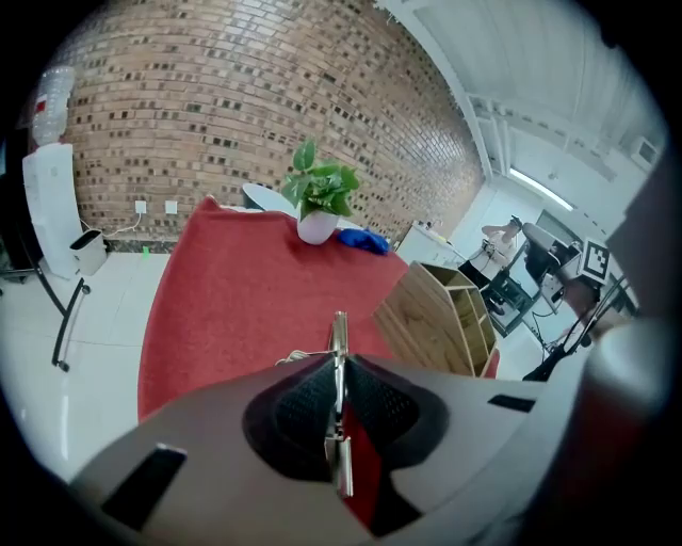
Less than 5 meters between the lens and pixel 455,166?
Yep
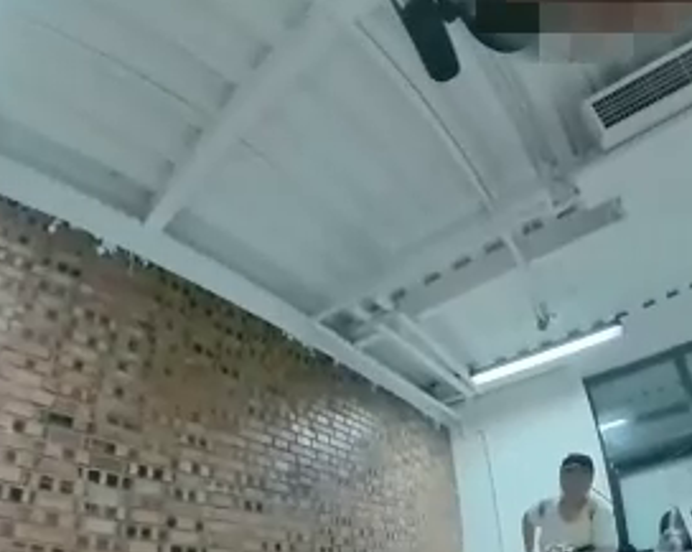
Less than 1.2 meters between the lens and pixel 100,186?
Nope
